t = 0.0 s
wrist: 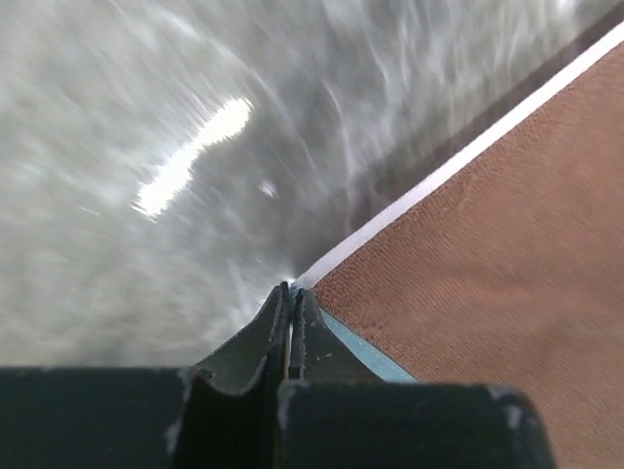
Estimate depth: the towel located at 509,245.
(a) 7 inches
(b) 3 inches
a
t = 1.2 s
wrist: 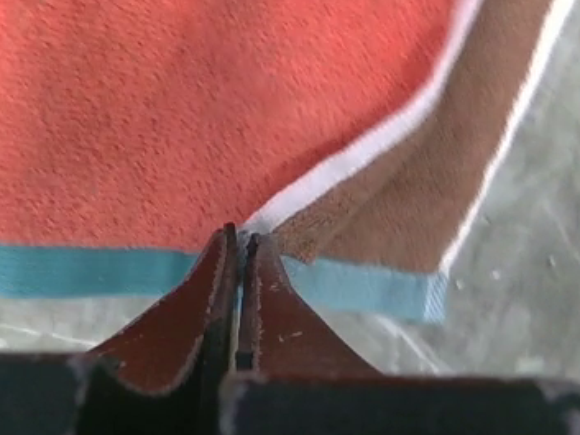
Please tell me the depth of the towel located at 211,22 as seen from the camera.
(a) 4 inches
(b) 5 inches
b
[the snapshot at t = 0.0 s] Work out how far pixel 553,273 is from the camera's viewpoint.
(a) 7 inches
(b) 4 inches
a
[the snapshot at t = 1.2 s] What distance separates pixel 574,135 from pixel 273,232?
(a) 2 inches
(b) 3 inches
b
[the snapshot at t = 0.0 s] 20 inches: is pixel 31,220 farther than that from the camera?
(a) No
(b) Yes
a
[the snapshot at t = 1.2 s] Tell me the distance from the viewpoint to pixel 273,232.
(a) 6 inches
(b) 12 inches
a
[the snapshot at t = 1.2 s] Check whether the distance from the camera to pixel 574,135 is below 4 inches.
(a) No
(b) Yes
a
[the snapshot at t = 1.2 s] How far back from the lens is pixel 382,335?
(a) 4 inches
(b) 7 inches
b
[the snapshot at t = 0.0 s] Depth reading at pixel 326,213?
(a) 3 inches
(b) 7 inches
b
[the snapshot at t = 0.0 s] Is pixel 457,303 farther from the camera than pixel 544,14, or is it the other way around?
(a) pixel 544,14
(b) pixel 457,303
b
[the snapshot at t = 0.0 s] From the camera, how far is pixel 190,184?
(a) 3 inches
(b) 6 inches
b
